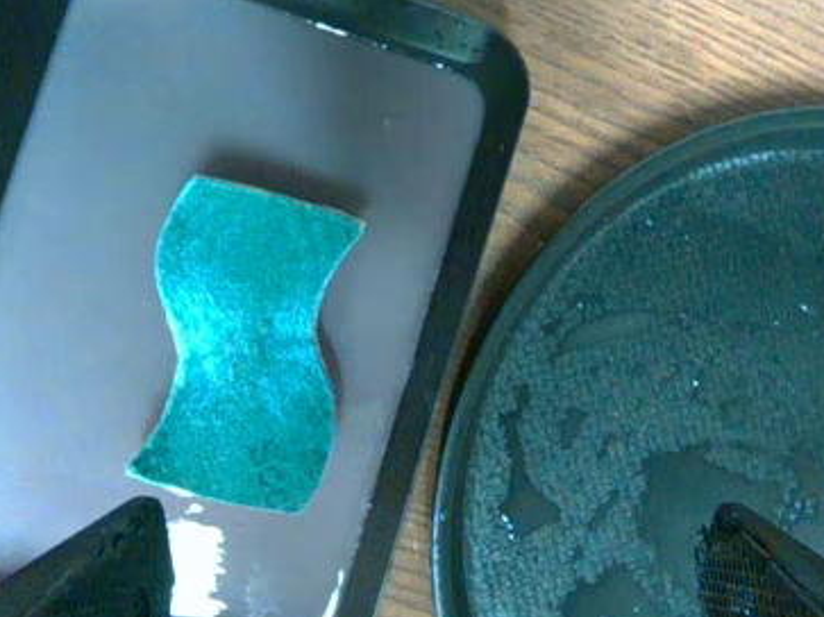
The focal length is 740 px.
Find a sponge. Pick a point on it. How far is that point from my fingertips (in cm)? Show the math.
Where the fingertips would meet: pixel (428, 541), depth ≈ 9.5 cm
Sponge: pixel (253, 243), depth ≈ 26.9 cm
Ahead = object depth - fingertip depth = 26.9 - 9.5 = 17.4 cm
Right of the fingertips ≈ -6.6 cm
Down from the fingertips ≈ -4.7 cm
Total distance = √(ahead² + right² + down²) = √(17.4² + (-6.6)² + (-4.7)²) = 19.2 cm
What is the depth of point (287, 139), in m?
0.299
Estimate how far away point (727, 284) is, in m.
0.329
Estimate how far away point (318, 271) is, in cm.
27.5
